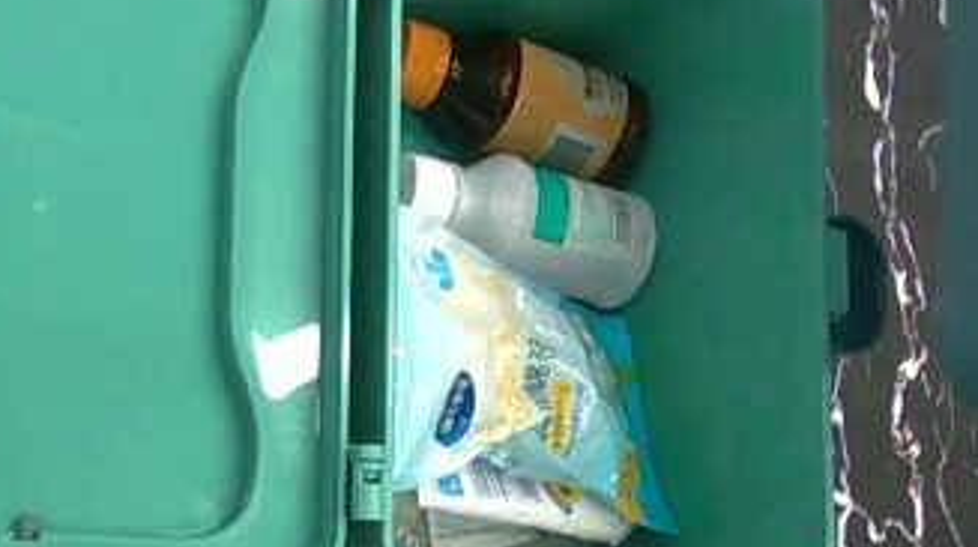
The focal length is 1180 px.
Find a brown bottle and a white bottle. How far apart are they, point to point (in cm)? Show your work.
Brown bottle: at (503, 94), depth ≈ 41.7 cm
White bottle: at (581, 237), depth ≈ 42.5 cm
Offset in the image plane ≈ 5.8 cm
Depth offset = 42.5 − 41.7 = 0.8 cm
Straight-line distance = √(offset in the image plane² + depth offset²) = √(5.8² + 0.8²) = 5.9 cm
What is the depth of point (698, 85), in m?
0.421
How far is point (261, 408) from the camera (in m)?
0.305
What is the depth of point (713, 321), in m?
0.415
